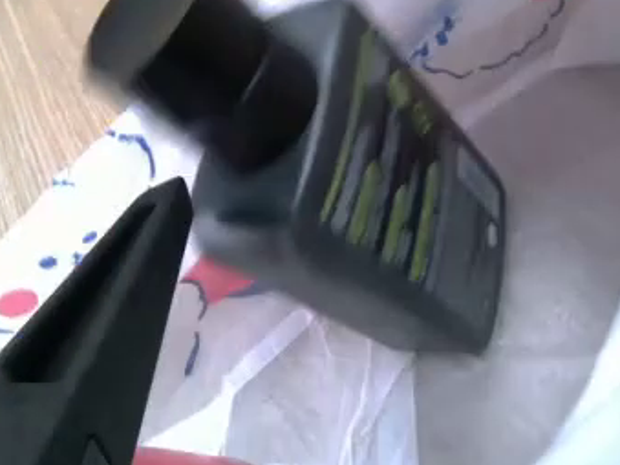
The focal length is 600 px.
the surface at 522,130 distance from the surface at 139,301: 15.0 cm
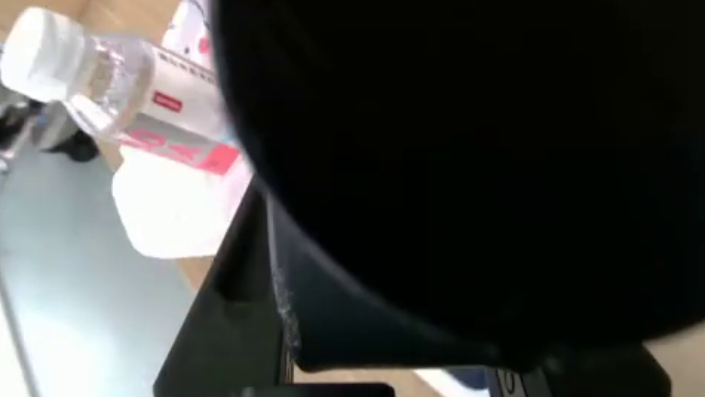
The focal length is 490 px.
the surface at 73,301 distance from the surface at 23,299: 43.4 cm
